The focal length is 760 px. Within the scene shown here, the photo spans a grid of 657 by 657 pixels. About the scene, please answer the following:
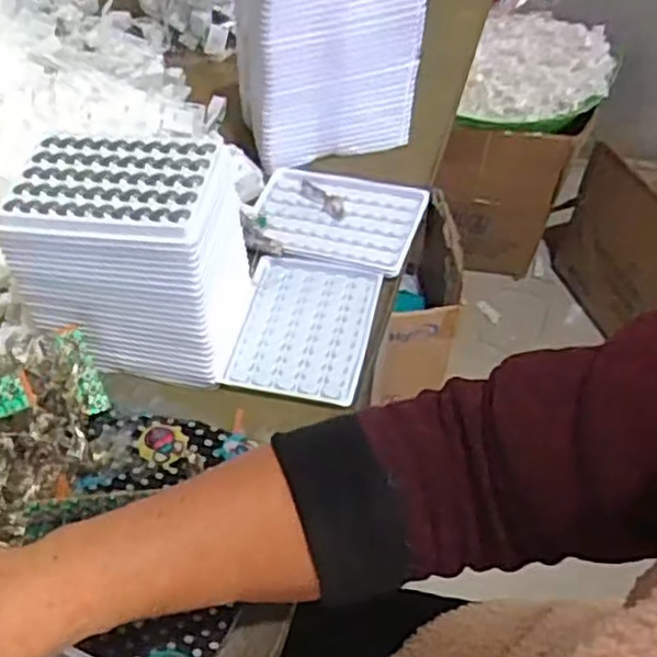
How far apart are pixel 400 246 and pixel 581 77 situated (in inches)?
36.54

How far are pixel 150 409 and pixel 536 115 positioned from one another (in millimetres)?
1050

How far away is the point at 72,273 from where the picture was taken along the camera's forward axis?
466mm

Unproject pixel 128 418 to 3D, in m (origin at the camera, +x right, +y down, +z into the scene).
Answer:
(-0.132, 0.059, 0.489)

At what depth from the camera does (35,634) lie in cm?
30.6

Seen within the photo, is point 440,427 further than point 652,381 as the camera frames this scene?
Yes

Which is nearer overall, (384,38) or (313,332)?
(313,332)

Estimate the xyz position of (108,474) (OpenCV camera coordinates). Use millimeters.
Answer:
(-138, 91, 457)

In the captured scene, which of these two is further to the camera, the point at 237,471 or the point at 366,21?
the point at 366,21

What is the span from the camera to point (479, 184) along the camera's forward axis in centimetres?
139.9

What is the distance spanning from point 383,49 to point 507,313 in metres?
0.97

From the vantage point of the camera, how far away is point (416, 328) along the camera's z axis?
3.657 feet

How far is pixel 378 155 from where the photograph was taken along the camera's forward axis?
2.255 ft

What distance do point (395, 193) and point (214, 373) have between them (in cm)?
22.2

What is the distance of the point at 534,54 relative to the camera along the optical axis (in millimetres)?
1412

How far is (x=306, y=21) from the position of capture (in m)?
0.58

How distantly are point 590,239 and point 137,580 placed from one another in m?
1.26

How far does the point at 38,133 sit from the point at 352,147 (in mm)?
260

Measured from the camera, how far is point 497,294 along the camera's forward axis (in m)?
1.54

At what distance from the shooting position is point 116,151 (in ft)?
1.58

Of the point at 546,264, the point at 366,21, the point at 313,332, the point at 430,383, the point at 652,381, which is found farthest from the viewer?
the point at 546,264

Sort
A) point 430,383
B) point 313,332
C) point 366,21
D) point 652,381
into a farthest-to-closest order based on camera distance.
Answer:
point 430,383, point 366,21, point 313,332, point 652,381

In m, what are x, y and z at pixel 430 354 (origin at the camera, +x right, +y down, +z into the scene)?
(0.145, 0.042, 1.135)
